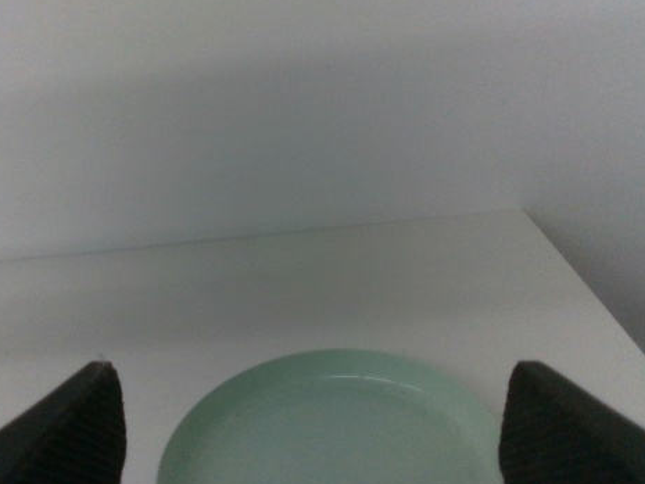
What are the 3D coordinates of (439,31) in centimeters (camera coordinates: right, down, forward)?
(10.5, -19.1, 58.1)

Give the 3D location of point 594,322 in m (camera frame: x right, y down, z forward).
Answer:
(0.193, 0.057, 0.467)

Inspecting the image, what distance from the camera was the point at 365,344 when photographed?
45.9cm

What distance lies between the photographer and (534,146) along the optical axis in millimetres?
634

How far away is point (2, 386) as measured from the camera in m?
0.440

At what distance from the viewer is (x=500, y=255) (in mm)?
574

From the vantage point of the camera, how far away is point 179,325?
0.505 m

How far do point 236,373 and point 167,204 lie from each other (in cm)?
28.8

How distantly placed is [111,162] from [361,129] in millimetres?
251

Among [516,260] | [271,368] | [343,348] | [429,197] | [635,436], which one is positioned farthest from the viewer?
[429,197]

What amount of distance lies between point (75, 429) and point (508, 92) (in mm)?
584

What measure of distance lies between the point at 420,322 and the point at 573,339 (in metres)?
0.103

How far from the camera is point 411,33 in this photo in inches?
22.87

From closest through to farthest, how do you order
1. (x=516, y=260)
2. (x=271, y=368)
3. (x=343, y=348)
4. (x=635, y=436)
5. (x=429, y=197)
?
1. (x=635, y=436)
2. (x=271, y=368)
3. (x=343, y=348)
4. (x=516, y=260)
5. (x=429, y=197)

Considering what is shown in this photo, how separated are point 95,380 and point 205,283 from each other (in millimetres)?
473

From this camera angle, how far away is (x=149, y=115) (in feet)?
1.964

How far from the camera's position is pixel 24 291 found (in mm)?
583

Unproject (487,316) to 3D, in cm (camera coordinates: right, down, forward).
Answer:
(12.3, 5.6, 48.4)

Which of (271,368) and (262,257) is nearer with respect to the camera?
(271,368)

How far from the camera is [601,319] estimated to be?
1.545ft

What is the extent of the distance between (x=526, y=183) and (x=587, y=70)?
4.62 inches

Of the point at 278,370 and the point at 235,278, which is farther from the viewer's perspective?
the point at 235,278

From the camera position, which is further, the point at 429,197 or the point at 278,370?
the point at 429,197
